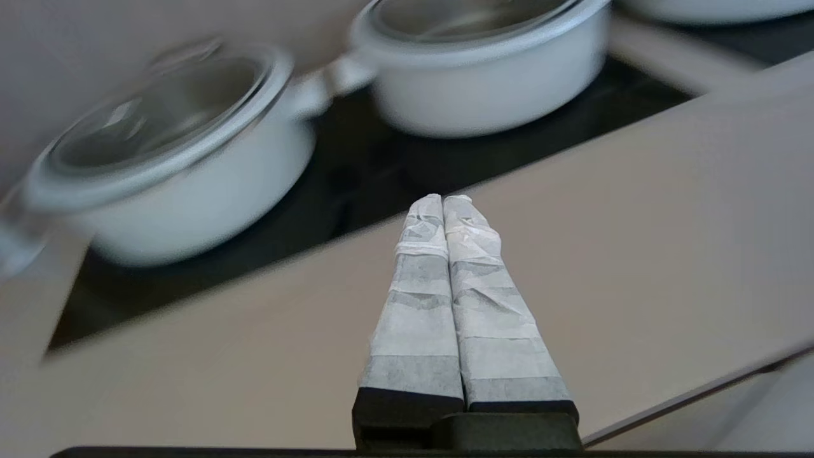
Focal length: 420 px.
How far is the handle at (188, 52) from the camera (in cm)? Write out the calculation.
Real size ≈ 12.7 cm
Opposite edges: (148, 64), (223, 43)
Apparent size = √((223 - 148)² + (64 - 43)²) = 78 px
Depth = focal length · real size / apparent size = 420 · 12.7 / 78 = 68.4 cm
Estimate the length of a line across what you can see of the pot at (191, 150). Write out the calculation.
Real size ≈ 29.0 cm
Opposite edges: (88, 230), (291, 74)
Apparent size = √((291 - 88)² + (230 - 74)²) = 256 px
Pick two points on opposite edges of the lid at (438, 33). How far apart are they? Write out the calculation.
Real size ≈ 27.0 cm
Opposite edges: (350, 33), (563, 33)
Apparent size = 563 - 350 = 213 px
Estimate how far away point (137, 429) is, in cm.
34.1
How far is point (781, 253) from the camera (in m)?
0.346
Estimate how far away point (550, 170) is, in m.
0.468
